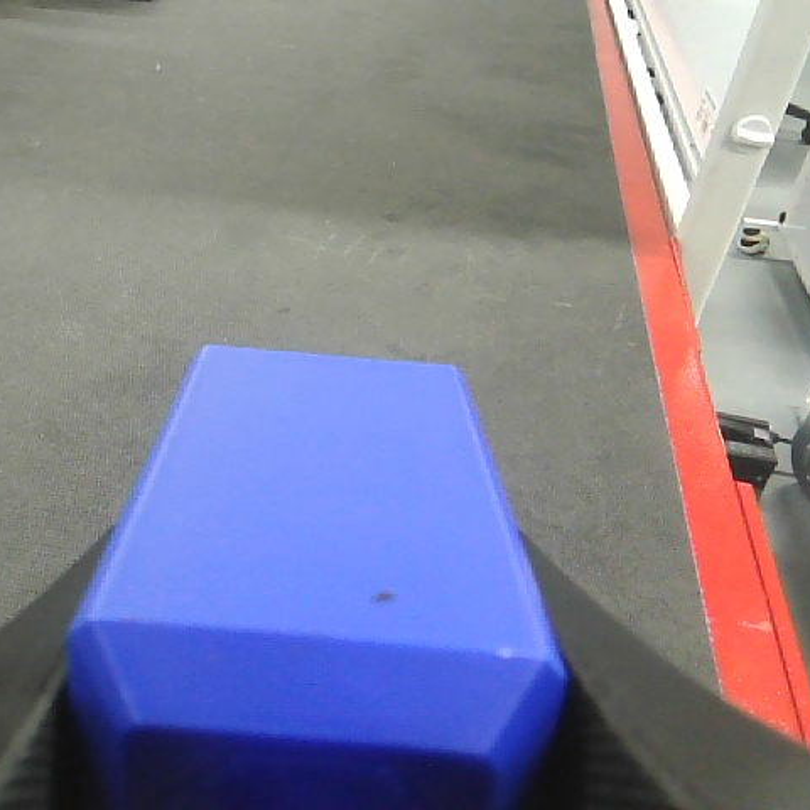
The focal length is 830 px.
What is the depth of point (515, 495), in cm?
42.3
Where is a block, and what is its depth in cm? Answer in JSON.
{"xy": [311, 628], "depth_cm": 8.1}
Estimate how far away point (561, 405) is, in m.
0.48
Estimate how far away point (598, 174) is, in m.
0.72
